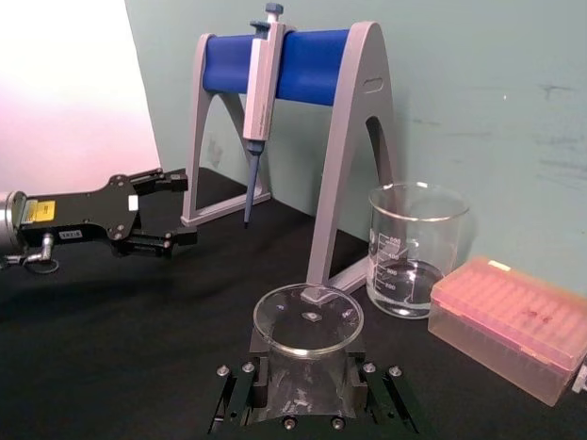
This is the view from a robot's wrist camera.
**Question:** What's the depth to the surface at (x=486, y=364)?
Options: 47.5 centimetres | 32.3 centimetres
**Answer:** 32.3 centimetres

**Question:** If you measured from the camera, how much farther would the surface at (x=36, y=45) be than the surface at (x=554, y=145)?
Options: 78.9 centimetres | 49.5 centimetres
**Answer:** 49.5 centimetres

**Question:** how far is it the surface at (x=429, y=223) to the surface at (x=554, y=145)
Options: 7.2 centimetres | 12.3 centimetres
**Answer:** 12.3 centimetres

